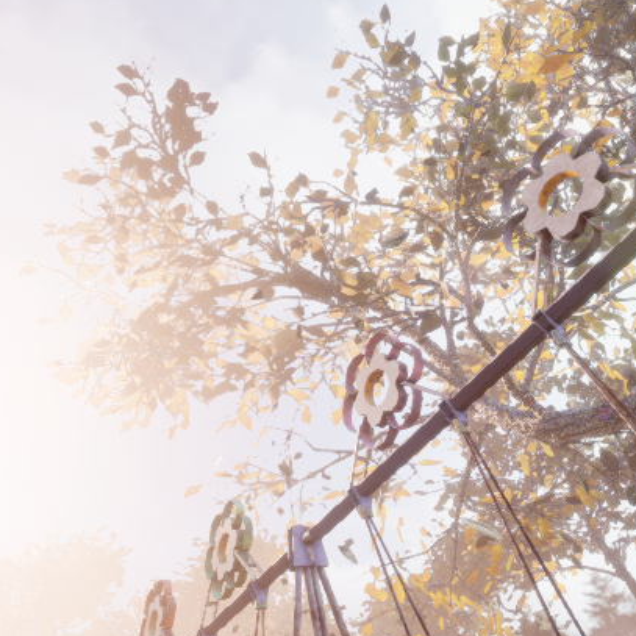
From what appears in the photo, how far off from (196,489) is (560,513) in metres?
24.3

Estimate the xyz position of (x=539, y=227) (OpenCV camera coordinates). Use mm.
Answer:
(1786, -733, 3849)

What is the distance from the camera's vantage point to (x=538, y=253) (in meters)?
3.76

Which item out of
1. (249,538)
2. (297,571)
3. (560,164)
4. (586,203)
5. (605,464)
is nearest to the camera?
(586,203)

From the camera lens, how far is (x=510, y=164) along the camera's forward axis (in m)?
13.6

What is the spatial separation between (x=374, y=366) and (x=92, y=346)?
20461 mm

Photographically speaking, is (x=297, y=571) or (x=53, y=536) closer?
(x=297, y=571)

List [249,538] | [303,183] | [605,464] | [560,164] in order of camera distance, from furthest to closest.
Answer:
[605,464], [303,183], [249,538], [560,164]

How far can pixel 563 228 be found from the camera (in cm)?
366

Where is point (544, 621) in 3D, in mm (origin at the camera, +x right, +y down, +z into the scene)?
(20171, 26738, 43461)

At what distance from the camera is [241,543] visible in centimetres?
669

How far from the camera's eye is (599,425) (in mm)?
13920

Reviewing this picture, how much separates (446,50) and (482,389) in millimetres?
10433

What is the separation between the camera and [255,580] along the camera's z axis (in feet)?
19.7

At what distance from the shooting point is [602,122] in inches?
614

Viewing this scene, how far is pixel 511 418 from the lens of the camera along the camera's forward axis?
1608 cm

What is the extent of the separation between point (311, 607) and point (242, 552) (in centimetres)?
181

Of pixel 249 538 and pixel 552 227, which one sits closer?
pixel 552 227

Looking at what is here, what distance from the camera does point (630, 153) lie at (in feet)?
11.1

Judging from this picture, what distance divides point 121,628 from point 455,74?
9097 cm

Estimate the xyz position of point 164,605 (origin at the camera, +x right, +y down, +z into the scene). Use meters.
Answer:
(-2.36, 4.49, 8.21)

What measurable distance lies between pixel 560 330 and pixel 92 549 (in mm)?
73149
